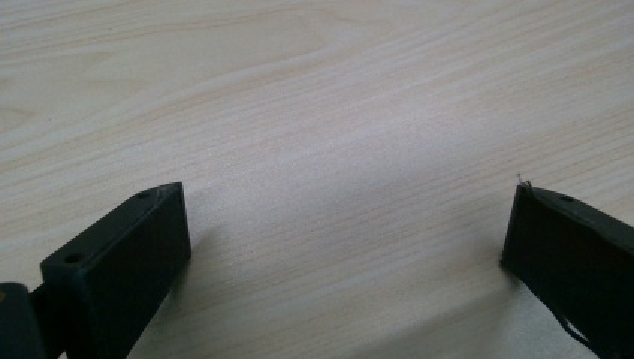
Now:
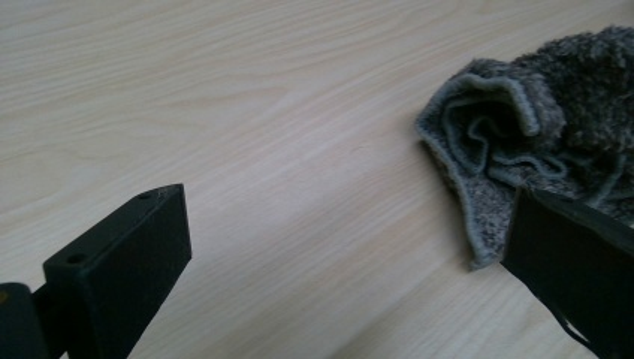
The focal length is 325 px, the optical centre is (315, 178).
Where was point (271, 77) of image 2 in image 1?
out of view
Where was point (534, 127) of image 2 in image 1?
out of view
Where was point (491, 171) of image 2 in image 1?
out of view
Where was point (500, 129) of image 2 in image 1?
out of view
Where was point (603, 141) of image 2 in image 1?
out of view
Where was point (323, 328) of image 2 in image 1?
out of view
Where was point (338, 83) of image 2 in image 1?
out of view
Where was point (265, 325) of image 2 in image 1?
hidden
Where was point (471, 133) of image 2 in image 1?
out of view
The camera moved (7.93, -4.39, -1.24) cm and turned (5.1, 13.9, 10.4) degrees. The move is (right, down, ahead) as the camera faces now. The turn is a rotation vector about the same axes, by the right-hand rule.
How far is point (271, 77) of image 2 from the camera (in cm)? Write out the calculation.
Same point in image 1: out of view, so can't triangulate
Depth ≈ 20.5 cm
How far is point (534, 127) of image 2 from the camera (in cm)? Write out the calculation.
Same point in image 1: out of view, so can't triangulate
Depth ≈ 13.0 cm
